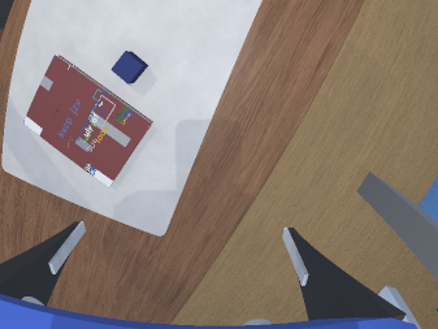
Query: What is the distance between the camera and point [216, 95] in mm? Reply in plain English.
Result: The z-distance from the camera to point [216, 95] is 376 millimeters.
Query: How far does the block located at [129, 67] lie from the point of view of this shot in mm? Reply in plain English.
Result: Relative to the camera, the block located at [129, 67] sits at a depth of 328 millimeters.
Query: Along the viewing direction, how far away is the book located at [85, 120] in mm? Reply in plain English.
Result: In this image, the depth of the book located at [85, 120] is roughly 367 millimeters.
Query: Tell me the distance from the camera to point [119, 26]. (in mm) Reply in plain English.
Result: Point [119, 26] lies at roughly 336 millimeters from the camera.
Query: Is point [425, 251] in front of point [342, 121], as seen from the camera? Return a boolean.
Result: True
